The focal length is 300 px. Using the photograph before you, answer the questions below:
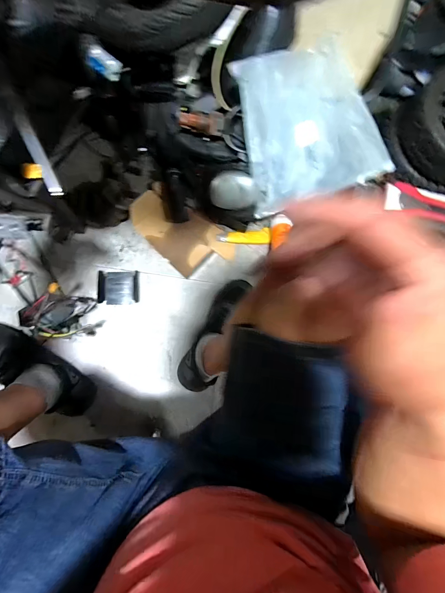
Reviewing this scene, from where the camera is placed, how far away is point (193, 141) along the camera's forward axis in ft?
2.417

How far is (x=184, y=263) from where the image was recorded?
2.485ft

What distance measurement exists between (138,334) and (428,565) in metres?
0.637

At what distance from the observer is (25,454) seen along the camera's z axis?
1.215ft

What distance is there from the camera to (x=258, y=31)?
658 mm

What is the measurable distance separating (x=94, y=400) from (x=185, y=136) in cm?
66.4

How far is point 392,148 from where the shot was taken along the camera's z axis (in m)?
0.746

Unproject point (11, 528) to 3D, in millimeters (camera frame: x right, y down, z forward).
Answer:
(-200, 220, 286)

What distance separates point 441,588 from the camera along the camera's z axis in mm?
211

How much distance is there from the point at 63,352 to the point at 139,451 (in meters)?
0.346

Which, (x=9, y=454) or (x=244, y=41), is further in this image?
(x=244, y=41)

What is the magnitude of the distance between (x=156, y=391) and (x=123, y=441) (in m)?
0.248

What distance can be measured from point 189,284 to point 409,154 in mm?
611

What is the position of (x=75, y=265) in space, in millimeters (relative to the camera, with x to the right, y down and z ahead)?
(-353, -75, 726)

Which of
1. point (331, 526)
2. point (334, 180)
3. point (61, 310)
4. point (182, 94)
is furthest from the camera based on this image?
point (182, 94)

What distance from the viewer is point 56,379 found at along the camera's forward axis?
58.6 centimetres

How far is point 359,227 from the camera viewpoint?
153 mm

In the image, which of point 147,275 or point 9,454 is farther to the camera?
point 147,275

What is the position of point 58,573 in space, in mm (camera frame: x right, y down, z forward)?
(-165, 279, 304)

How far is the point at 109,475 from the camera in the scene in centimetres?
39.2

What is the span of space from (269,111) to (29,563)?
797 mm

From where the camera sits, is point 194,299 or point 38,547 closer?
point 38,547

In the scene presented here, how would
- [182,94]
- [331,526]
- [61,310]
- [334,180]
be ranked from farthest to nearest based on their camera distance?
[182,94] → [334,180] → [61,310] → [331,526]
